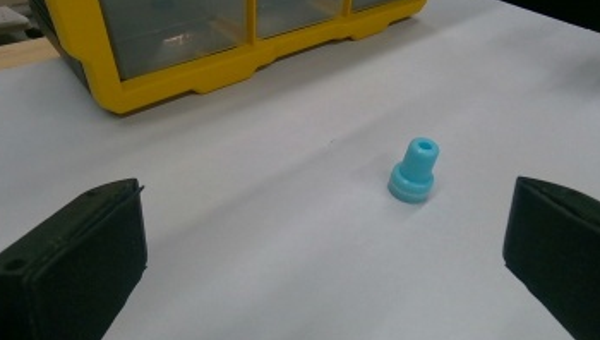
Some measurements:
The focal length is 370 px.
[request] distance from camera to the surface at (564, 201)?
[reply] 3.0in.
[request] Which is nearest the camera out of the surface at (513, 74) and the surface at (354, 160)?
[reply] The surface at (354, 160).
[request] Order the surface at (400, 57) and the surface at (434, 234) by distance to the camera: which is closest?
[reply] The surface at (434, 234).
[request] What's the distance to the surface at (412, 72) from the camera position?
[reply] 14.4in.
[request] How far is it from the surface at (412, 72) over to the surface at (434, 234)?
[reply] 7.7in.
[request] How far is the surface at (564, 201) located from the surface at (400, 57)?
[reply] 13.3in.
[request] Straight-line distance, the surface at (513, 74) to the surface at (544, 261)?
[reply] 14.2in.
